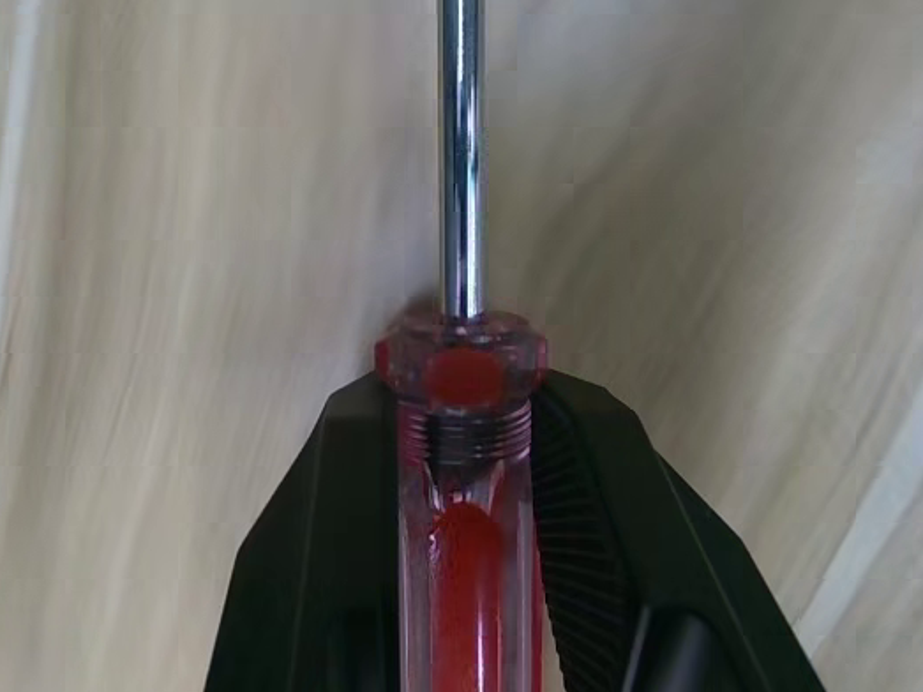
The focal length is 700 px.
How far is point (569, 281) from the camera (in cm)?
10.0
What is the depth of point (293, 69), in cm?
9.6
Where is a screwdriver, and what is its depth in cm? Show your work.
Position in the image: (461, 364)
Endpoints: (394, 324), (528, 324)
Span in the image = 528 - 394 = 134 px
True span ≈ 1.7 cm
Distance = focal length × true span / span in the image = 700 × 1.7 / 134 = 8.9 cm
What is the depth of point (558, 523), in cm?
8.3
